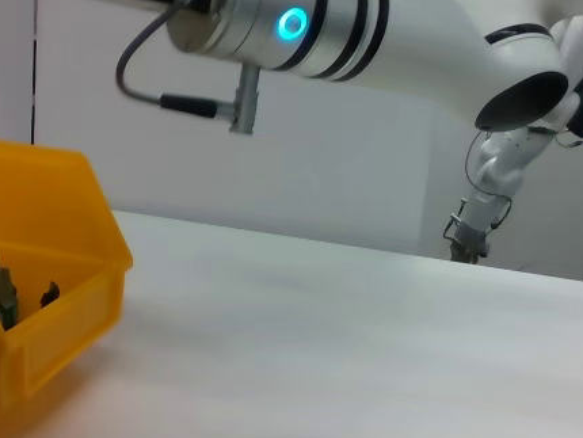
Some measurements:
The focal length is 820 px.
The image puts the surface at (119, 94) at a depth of 0.82 m.
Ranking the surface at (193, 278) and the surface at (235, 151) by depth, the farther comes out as the surface at (235, 151).
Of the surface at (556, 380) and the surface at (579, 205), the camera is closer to the surface at (556, 380).
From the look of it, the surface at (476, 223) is 2.09 m from the camera.
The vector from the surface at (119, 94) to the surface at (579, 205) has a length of 2.01 m.
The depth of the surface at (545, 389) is 0.53 m.
